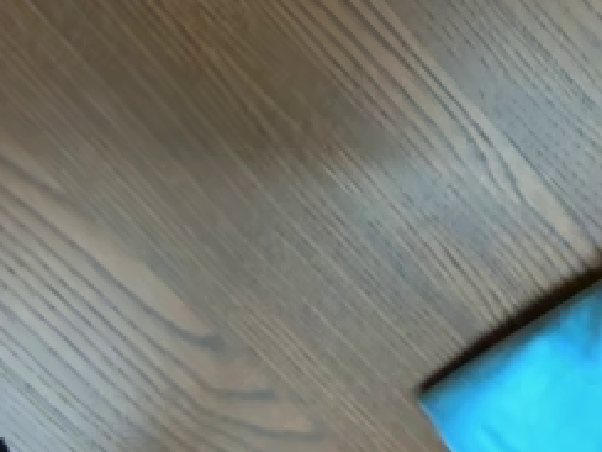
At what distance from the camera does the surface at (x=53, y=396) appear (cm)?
40.0 cm.
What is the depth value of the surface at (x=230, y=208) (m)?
0.375 m.
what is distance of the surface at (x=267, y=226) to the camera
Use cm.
37.6 cm.
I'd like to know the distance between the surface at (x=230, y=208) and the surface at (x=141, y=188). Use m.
0.041 m.
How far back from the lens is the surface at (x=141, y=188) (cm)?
37.5 cm.
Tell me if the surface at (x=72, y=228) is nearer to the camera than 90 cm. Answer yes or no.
Yes.
